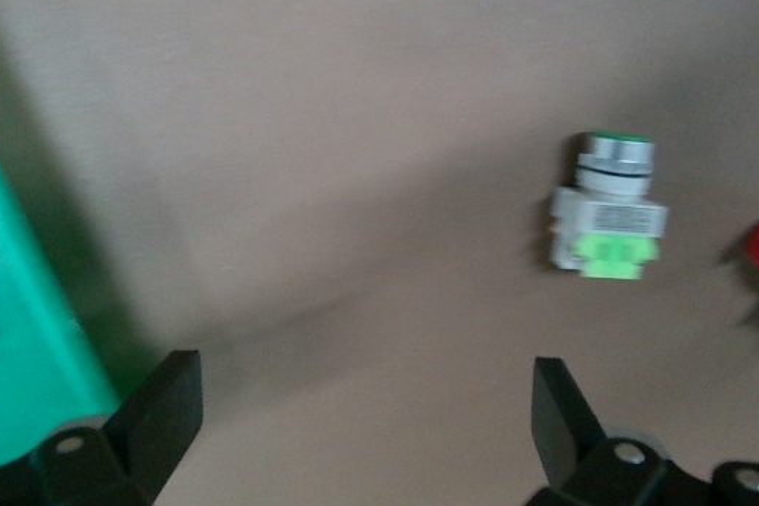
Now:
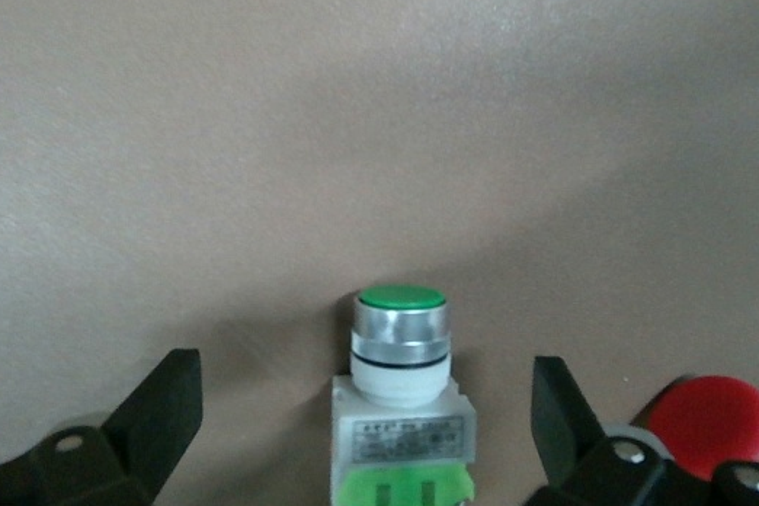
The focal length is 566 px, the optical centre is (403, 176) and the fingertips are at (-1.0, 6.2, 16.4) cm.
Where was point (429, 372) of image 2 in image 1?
[637, 181]
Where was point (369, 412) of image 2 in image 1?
[597, 200]
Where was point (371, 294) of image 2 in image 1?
[595, 132]
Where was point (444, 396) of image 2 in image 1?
[643, 197]
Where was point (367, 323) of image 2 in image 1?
[597, 147]
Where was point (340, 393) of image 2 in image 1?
[570, 193]
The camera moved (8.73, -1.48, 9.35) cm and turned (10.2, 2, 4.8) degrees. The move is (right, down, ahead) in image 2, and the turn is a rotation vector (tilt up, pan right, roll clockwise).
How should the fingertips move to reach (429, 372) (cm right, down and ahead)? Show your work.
Same point in image 1: (637, 181)
Lens distortion: small
Without the rotation = (637, 181) rotated by (-10.2, -2, -4.8) degrees = (621, 263)
Shift in x = 621 − 429 = 192 px
Pixels from centre = 621 − 403 = 218 px
Depth = (focal length × move right − pixels from centre × move ahead) ÷ shift = (566 × 8.73 − 218 × 9.35) ÷ 192 = (4941.18 − 2038.3) ÷ 192 = 2902.88 ÷ 192 = 15.1 cm
Right of the camera = (x − centre x) × depth ÷ focal length = (429 − 403) × 15.1 ÷ 566 = 0.7 cm
Down from the camera = (y − centre y) × depth ÷ focal length = (372 − 176) × 15.1 ÷ 566 = 5.2 cm
From the fingertips = (right, down, depth) − fingertips = (0.7, 5.2, 15.1) − (-1.0, 6.2, 16.4) = (1.7, -1.0, -1.3) cm
Between the fingers? maybe
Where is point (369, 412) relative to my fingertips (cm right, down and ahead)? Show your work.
Same point in image 1: (597, 200)
Lens distortion: small
Without the rotation = (597, 200) rotated by (-10.2, -2, -4.8) degrees = (585, 286)
Shift in x = 585 − 369 = 216 px
Pixels from centre = 585 − 403 = 182 px
Depth = (focal length × move right − pixels from centre × move ahead) ÷ shift = (566 × 8.73 − 182 × 9.35) ÷ 216 = (4941.18 − 1701.7) ÷ 216 = 3239.48 ÷ 216 = 15.0 cm
Right of the camera = (x − centre x) × depth ÷ focal length = (369 − 403) × 15.0 ÷ 566 = -0.9 cm
Down from the camera = (y − centre y) × depth ÷ focal length = (412 − 176) × 15.0 ÷ 566 = 6.3 cm
From the fingertips = (right, down, depth) − fingertips = (-0.9, 6.3, 15.0) − (-1.0, 6.2, 16.4) = (0.1, 0.1, -1.4) cm
Between the fingers? yes
